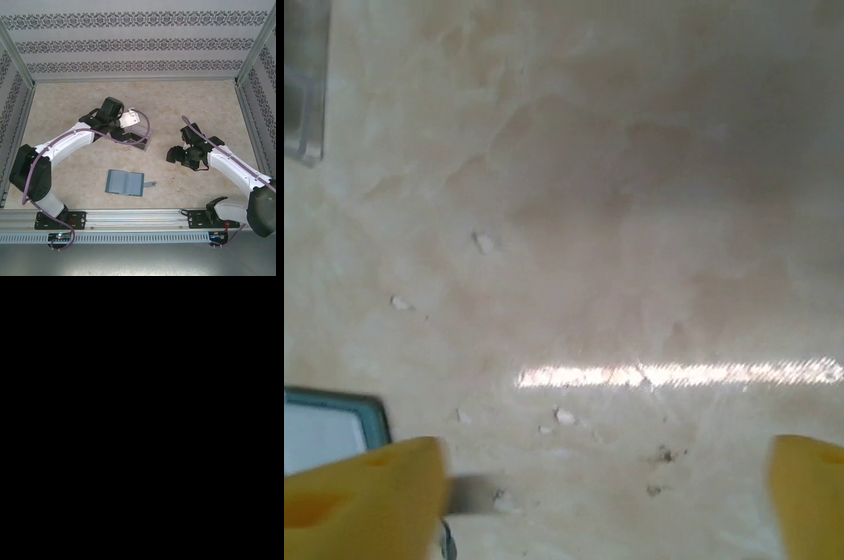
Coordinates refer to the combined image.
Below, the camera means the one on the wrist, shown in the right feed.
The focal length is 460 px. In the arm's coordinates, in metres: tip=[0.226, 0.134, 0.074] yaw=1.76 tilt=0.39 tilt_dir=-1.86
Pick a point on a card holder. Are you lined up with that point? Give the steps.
Card holder: pixel (313, 438)
Where the gripper would land: (675, 339)
Gap right in the image ≈ -0.169 m
Gap up in the image ≈ -0.070 m
Image right, in the arm's axes = (cos(yaw), sin(yaw)) = (cos(1.76), sin(1.76)) = (-0.188, 0.982)
Image up, in the arm's axes = (-sin(yaw), cos(yaw)) = (-0.982, -0.188)
Move = gap right × image right + gap up × image up = -0.169 × (-0.188, 0.982) + (-0.070) × (-0.982, -0.188) = (0.101, -0.153) m
Target = tip + move = (0.226, 0.134) + (0.101, -0.153) = (0.327, -0.019) m
Length of the move = √(0.101² + (-0.153)²) = 0.183 m
Lined up (within 0.02 m)? 0.183 ≥ 0.02, so no
